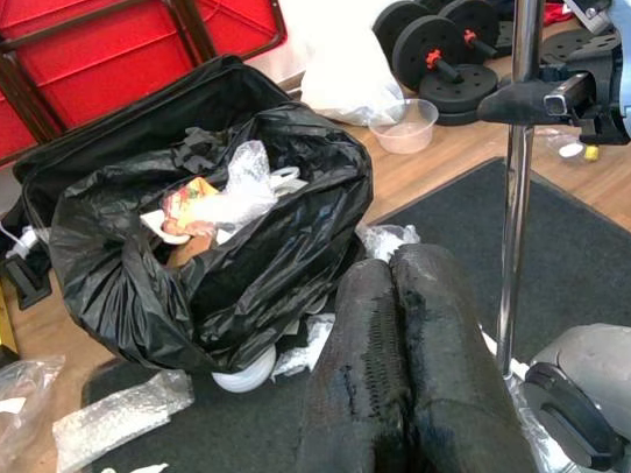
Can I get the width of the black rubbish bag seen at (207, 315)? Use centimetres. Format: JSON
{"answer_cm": 49.4}
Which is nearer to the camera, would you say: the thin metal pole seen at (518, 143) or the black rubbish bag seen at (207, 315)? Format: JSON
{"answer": "thin metal pole"}
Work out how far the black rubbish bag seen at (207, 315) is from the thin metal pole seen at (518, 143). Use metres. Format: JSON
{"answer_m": 0.537}
